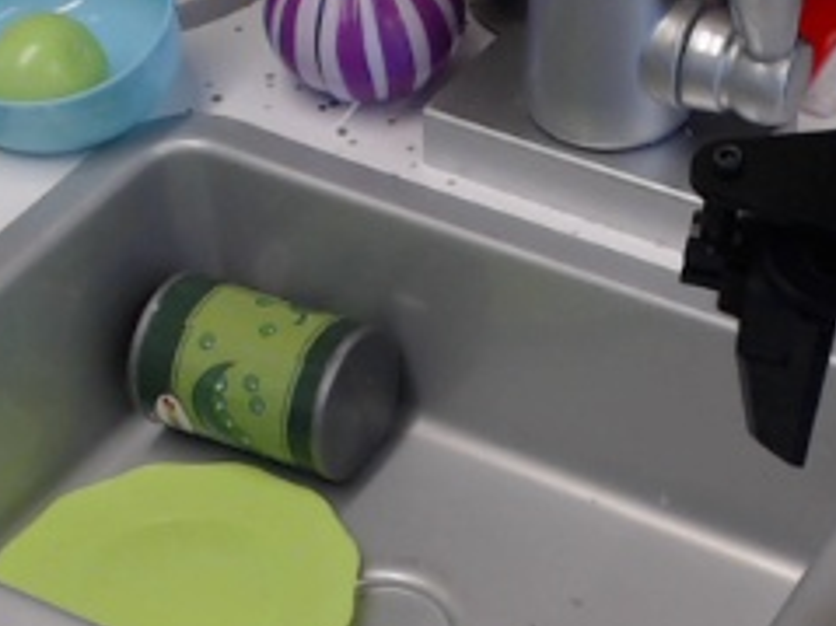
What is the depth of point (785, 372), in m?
0.385
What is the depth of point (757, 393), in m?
0.392
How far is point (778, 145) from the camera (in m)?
0.367
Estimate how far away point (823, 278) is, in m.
0.375
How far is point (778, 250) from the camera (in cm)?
37.1
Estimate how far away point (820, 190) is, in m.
0.362
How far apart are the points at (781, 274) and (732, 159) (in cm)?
2.2
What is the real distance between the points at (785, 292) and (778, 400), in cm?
3.0
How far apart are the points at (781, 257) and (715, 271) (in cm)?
1.4
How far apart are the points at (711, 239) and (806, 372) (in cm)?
3.0
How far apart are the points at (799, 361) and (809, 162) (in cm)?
3.7
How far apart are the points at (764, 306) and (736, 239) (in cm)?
1.6
